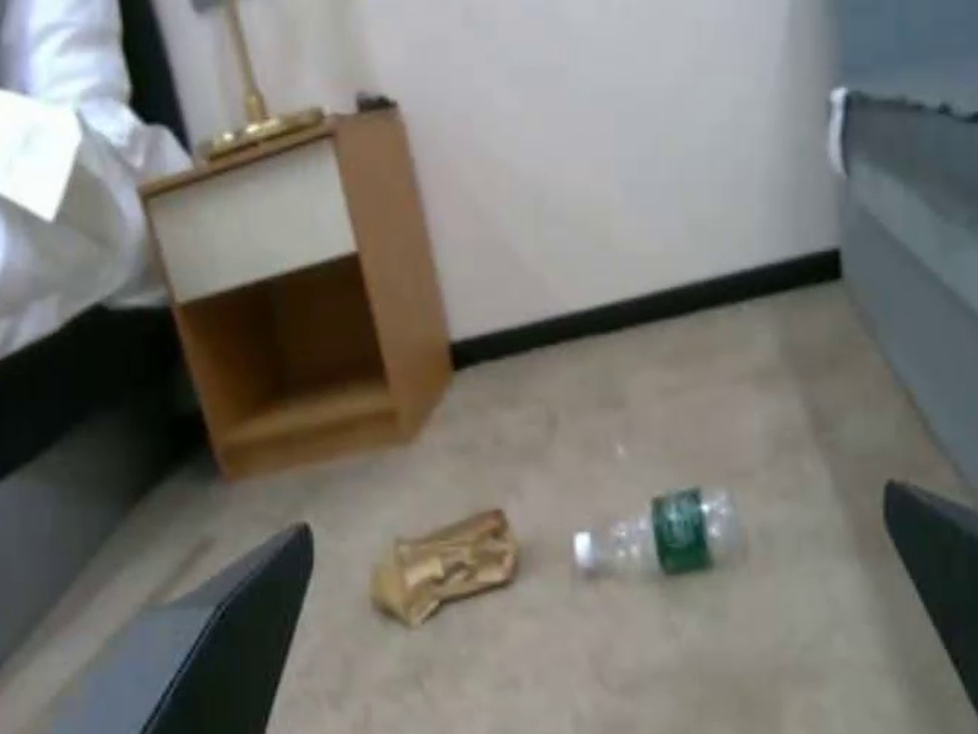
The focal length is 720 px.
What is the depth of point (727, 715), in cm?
60.5
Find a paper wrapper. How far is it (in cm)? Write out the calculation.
Pixel: (468, 557)
Edge pixels: (373, 599), (513, 534)
Span in pixels = sqrt((513 - 373)^2 + (599 - 534)^2) = 154 px
True span ≈ 17.5 cm
Distance = focal length * true span / span in pixels = 720 * 17.5 / 154 = 81.8 cm
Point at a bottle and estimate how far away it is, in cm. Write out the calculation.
Pixel: (687, 532)
Edge pixels: (573, 552), (738, 522)
Span in pixels = sqrt((738 - 573)^2 + (552 - 522)^2) = 168 px
True span ≈ 18.3 cm
Distance = focal length * true span / span in pixels = 720 * 18.3 / 168 = 78.4 cm
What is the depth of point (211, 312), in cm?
138.3
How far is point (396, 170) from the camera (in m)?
1.397
